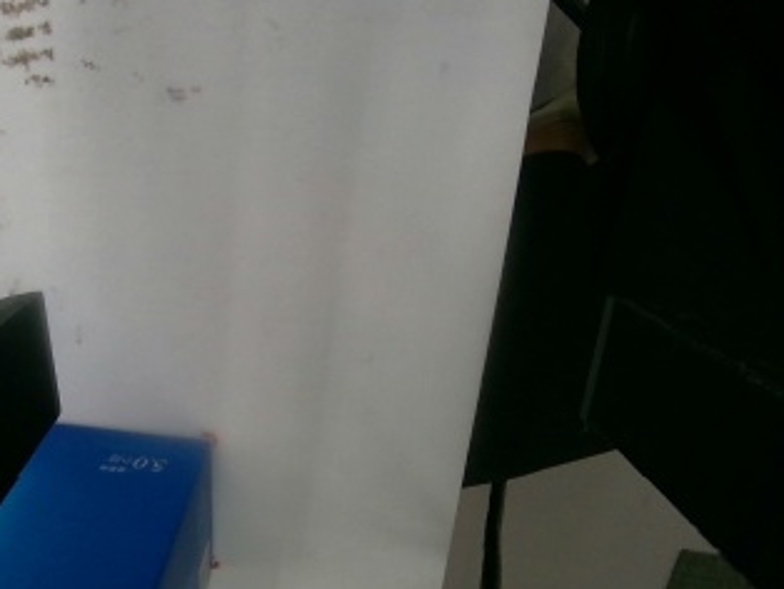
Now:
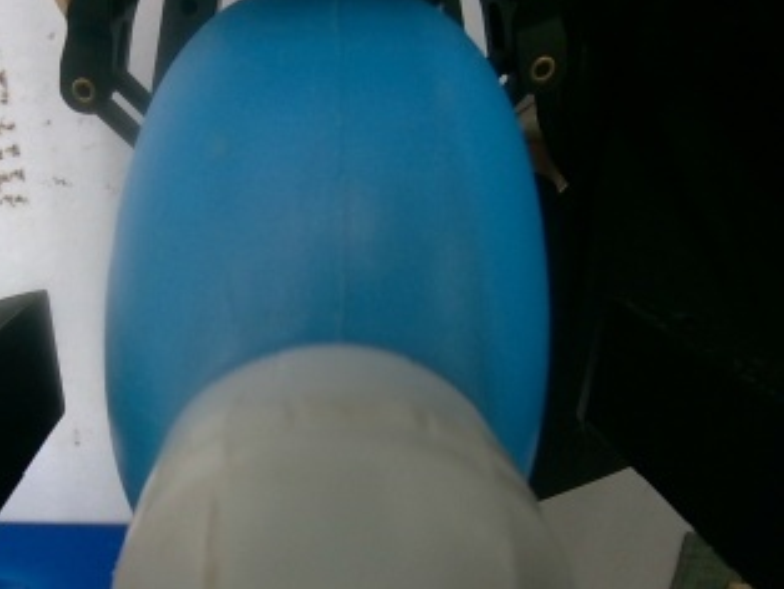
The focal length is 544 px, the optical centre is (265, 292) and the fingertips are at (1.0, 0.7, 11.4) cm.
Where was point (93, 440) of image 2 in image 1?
[95, 340]
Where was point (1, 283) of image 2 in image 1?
[20, 167]
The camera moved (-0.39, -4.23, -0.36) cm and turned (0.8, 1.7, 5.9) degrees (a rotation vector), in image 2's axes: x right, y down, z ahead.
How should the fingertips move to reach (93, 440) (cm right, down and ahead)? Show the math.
Match in image 1: (95, 340)
Lens distortion: small
Without the rotation = (95, 340) rotated by (-0.8, -1.7, -5.9) degrees = (83, 366)
Disparity in y = 366 - 440 = -74 px
Pixels from centre = 366 - 292 = 74 px
Depth = (focal length * move down - pixels from centre * move ahead) / disparity = (544 * (-4.23) - 74 * (-0.36)) / (-74) = (-2301.12 - (-26.64)) / (-74) = -2274.48 / (-74) = 30.7 cm
Right of the camera = (x - centre x) * depth / focal length = (93 - 265) * 30.7 / 544 = -9.7 cm
Down from the camera = (y - centre y) * depth / focal length = (440 - 292) * 30.7 / 544 = 8.4 cm
From the fingertips = (right, down, depth) - fingertips = (-9.7, 8.4, 30.7) - (1.0, 0.7, 11.4) = (-10.7, 7.7, 19.3) cm
Would the fingertips close on that exact spot? no
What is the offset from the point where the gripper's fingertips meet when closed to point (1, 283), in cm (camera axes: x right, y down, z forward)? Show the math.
Match in image 1: (20, 167)
Lens distortion: small
Without the rotation = (20, 167) rotated by (-0.8, -1.7, -5.9) degrees = (-10, 200)
Disparity in y = 200 - 283 = -83 px
Pixels from centre = 200 - 292 = -92 px
Depth = (focal length * move down - pixels from centre * move ahead) / disparity = (544 * (-4.23) - (-92) * (-0.36)) / (-83) = (-2301.12 - 33.12) / (-83) = -2334.24 / (-83) = 28.1 cm
Right of the camera = (x - centre x) * depth / focal length = (1 - 265) * 28.1 / 544 = -13.6 cm
Down from the camera = (y - centre y) * depth / focal length = (283 - 292) * 28.1 / 544 = -0.5 cm
From the fingertips = (right, down, depth) - fingertips = (-13.6, -0.5, 28.1) - (1.0, 0.7, 11.4) = (-14.6, -1.2, 16.7) cm
Would the fingertips close on that exact spot? no
